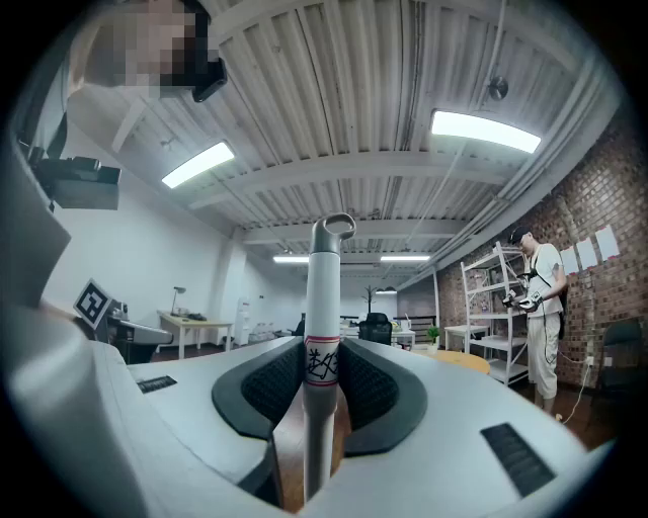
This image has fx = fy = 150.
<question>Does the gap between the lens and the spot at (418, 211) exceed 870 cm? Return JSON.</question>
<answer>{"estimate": false}</answer>
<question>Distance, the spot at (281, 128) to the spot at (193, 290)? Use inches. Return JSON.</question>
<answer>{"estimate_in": 195.3}</answer>
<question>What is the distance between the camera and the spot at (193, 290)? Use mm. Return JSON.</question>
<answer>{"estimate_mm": 3905}</answer>
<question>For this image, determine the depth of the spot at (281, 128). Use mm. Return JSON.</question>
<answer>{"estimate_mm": 2061}</answer>
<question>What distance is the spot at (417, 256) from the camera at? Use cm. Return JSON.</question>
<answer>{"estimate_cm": 478.0}</answer>
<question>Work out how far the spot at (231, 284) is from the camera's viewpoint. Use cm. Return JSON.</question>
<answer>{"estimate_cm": 504.5}</answer>
